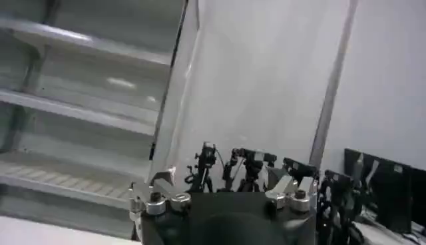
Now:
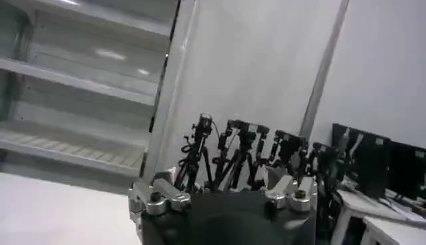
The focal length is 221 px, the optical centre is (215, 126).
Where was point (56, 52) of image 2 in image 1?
[62, 84]
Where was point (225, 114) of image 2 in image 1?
[229, 142]
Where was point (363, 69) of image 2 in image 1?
[371, 93]
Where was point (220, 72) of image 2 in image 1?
[224, 99]
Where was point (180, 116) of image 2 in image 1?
[184, 145]
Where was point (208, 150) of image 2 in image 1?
[212, 180]
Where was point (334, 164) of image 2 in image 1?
[350, 195]
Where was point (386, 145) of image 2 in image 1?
[406, 172]
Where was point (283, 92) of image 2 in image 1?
[289, 118]
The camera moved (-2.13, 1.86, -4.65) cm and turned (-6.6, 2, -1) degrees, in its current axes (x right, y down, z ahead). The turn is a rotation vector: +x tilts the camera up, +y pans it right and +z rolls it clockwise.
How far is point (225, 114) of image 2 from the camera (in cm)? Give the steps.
Same point in image 1: (229, 142)
Lens distortion: small
With the camera's turn undone = (229, 142) rotated by (6.6, -2, 1) degrees = (221, 117)
Shift in x = 221 - 225 = -4 px, too small to triangulate
Estimated depth ≈ 167.8 cm
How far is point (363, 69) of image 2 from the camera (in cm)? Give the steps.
Same point in image 1: (371, 93)
Lens distortion: small
With the camera's turn undone = (371, 93) rotated by (6.6, -2, 1) degrees = (364, 70)
Shift in x = 364 - 363 = 1 px, too small to triangulate
Estimated depth ≈ 172.7 cm
